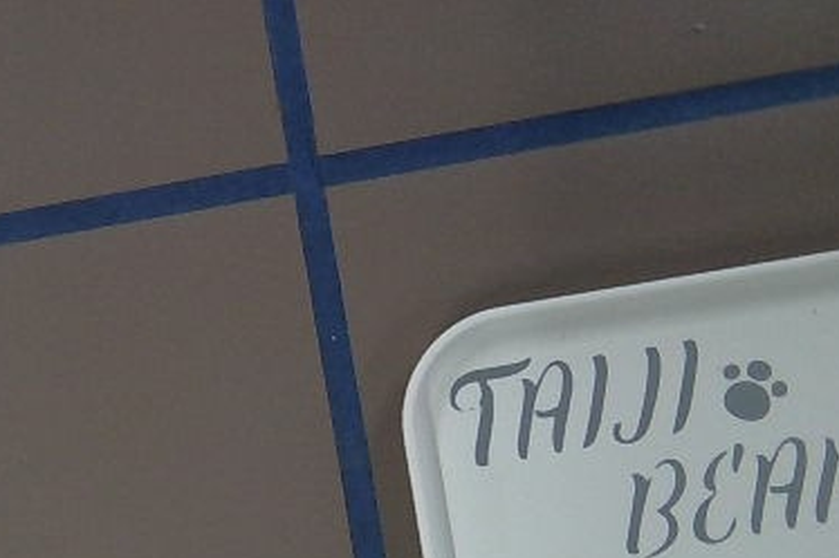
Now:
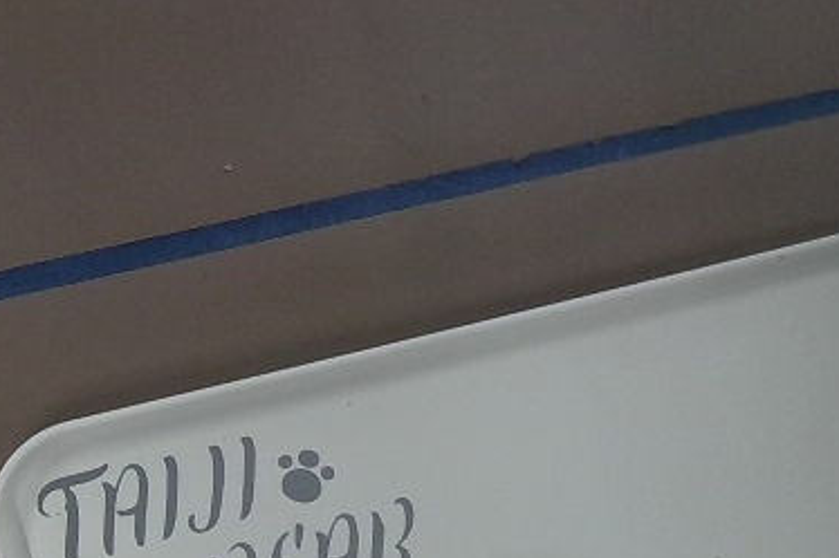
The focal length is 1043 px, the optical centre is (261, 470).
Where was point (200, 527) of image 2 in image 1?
[626, 438]
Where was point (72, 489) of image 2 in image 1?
[490, 383]
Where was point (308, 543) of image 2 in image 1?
[747, 466]
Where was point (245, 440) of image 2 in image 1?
[688, 343]
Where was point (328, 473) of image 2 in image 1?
[779, 389]
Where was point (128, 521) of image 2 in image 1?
[547, 423]
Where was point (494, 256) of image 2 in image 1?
out of view
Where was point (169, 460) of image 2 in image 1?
[599, 360]
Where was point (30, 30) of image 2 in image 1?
out of view
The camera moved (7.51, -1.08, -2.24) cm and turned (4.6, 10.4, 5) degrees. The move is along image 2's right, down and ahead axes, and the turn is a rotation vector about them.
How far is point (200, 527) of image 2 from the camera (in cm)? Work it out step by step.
In image 1: (626, 438)
Lens distortion: small
Without the rotation = (626, 438) rotated by (-4.6, -10.4, -5) degrees = (424, 499)
Parallax in x = 424 − 200 = 224 px
Pixels from centre = 424 − 261 = 163 px
Depth = (focal length × move right − pixels from centre × move ahead) ÷ parallax = (1043 × 7.51 − 163 × (-2.24)) ÷ 224 = (7832.93 − (-365.12)) ÷ 224 = 8198.05 ÷ 224 = 36.6 cm
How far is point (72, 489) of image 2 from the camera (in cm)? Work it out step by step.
In image 1: (490, 383)
Lens distortion: small
Without the rotation = (490, 383) rotated by (-4.6, -10.4, -5) degrees = (292, 457)
Parallax in x = 292 − 72 = 220 px
Pixels from centre = 292 − 261 = 31 px
Depth = (focal length × move right − pixels from centre × move ahead) ÷ parallax = (1043 × 7.51 − 31 × (-2.24)) ÷ 220 = (7832.93 − (-69.44)) ÷ 220 = 7902.37 ÷ 220 = 35.9 cm
